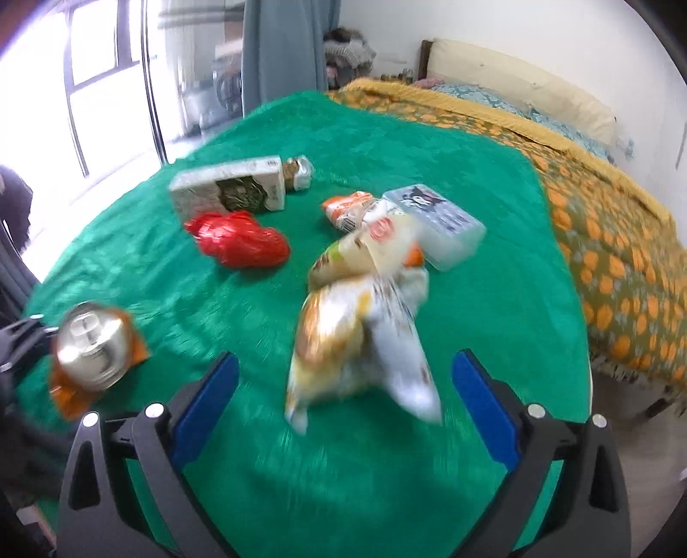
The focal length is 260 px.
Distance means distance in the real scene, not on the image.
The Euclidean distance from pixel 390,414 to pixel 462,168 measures 39.1 centimetres.
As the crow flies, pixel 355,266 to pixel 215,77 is 279.9 centimetres.
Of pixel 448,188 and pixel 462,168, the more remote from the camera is pixel 462,168.
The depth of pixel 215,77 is 171.2 centimetres.
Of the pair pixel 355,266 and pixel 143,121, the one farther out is pixel 143,121.
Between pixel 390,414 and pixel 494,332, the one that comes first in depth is pixel 390,414.
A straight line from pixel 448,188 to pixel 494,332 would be 22.7 centimetres long.
